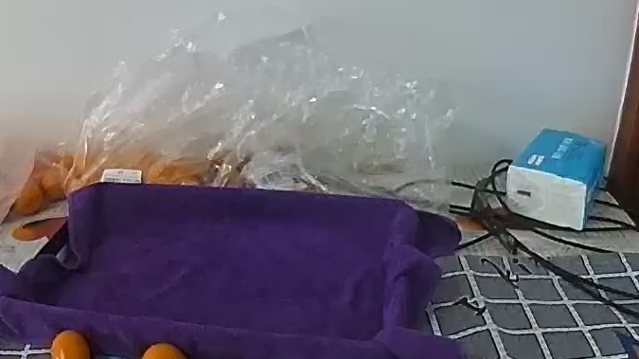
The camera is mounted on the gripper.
Is the strip of image to the left of the purple towel-lined tray near (223, 271) narrower than the strip to its right?
Yes.

Which way should the wrist camera pan, left or right, to bring the purple towel-lined tray near (223, 271) to the middle of the image?
Left.

